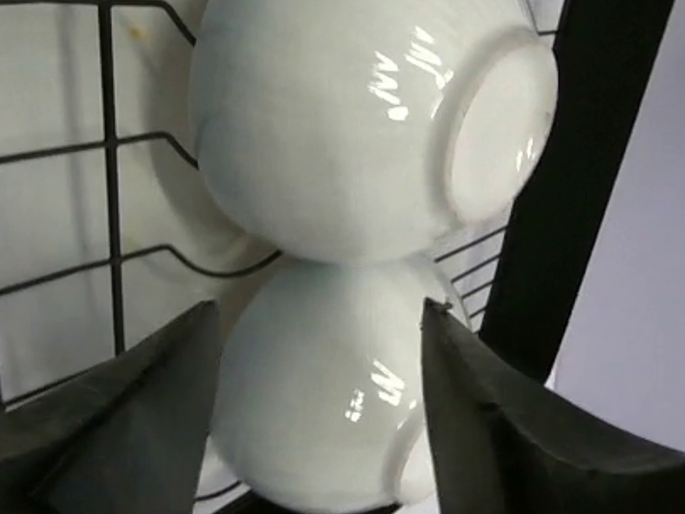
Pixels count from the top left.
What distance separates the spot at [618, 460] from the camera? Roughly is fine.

about 0.07 m

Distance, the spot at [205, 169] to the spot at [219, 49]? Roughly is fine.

about 0.03 m

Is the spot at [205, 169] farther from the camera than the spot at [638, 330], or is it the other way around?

the spot at [638, 330]

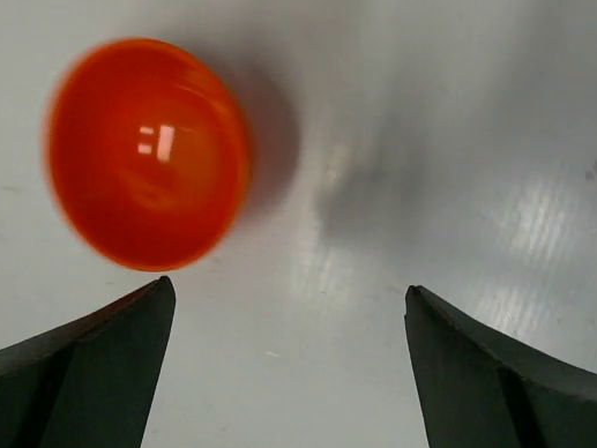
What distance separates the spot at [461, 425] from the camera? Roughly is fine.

about 0.09 m

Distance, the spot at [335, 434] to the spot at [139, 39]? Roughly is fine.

about 0.25 m

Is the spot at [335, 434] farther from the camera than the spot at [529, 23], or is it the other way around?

the spot at [335, 434]

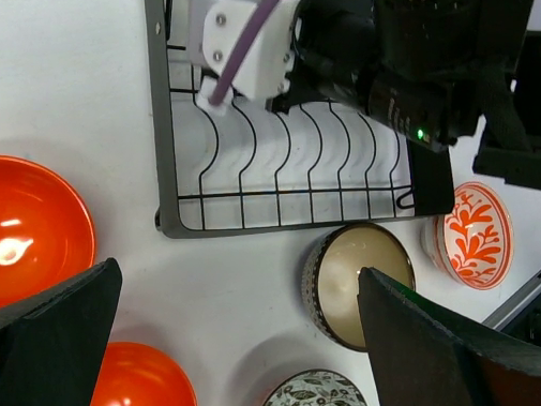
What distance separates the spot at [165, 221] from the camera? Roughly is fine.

about 0.31 m

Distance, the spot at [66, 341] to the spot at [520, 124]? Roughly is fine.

about 0.23 m

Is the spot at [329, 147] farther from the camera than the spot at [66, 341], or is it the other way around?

the spot at [329, 147]

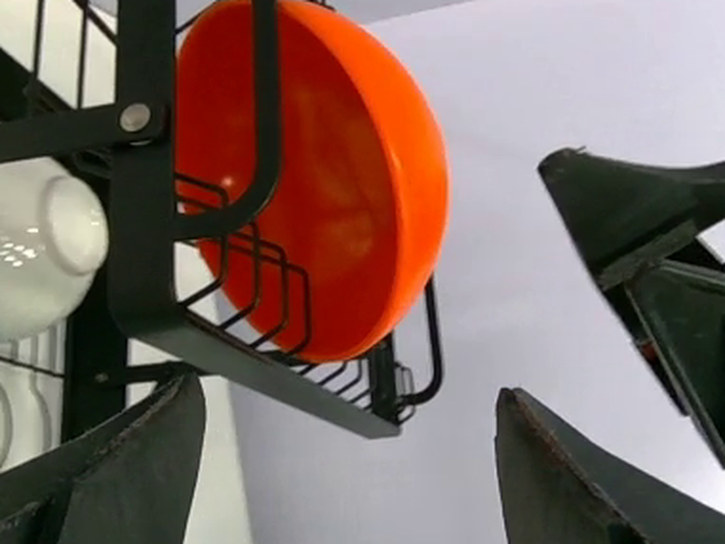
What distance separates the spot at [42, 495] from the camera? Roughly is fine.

about 0.09 m

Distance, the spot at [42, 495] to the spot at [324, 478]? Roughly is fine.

about 0.75 m

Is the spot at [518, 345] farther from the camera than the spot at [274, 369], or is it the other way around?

the spot at [518, 345]

